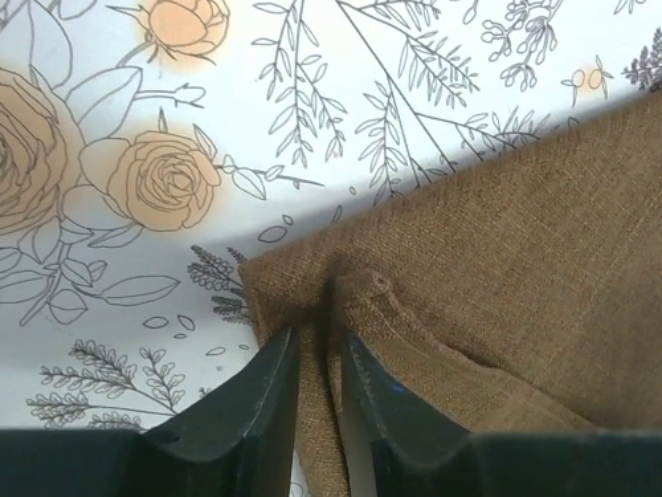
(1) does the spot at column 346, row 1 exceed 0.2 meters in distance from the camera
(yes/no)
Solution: No
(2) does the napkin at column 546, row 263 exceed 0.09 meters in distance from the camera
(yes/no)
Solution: Yes
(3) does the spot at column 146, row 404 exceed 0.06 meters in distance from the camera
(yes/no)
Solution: Yes
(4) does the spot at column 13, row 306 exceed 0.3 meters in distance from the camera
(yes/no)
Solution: No
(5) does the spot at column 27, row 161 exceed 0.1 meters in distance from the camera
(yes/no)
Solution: Yes
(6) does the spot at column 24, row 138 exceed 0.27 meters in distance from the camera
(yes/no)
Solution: No
